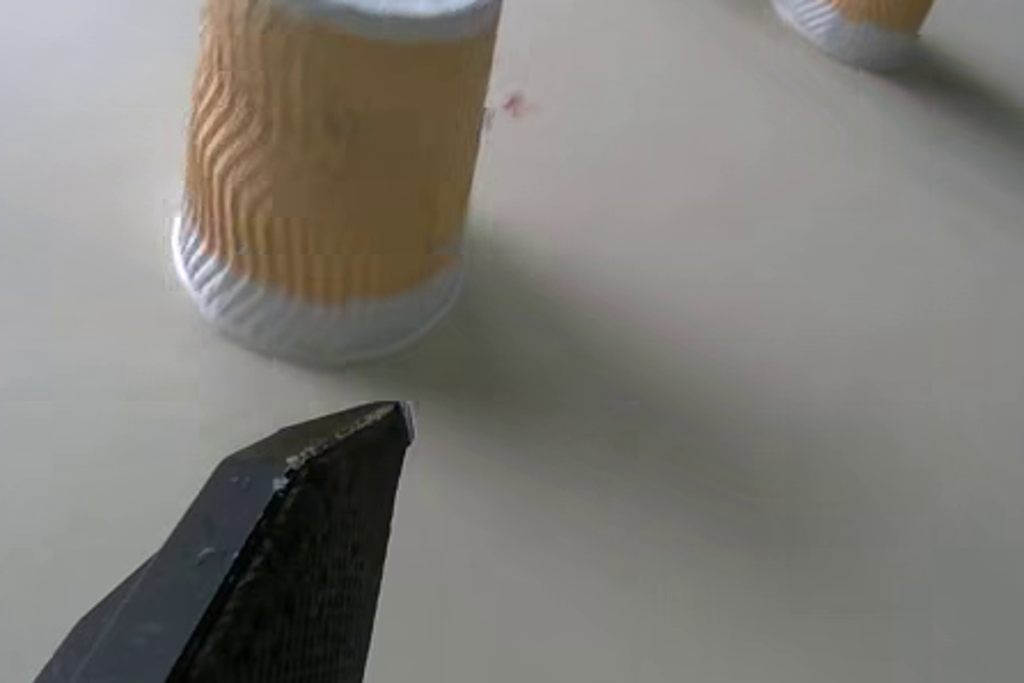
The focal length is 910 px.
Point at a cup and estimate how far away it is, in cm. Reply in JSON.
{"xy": [351, 14], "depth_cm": 16.7}
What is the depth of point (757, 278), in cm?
28.6
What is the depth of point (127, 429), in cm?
18.9
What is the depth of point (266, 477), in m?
0.073
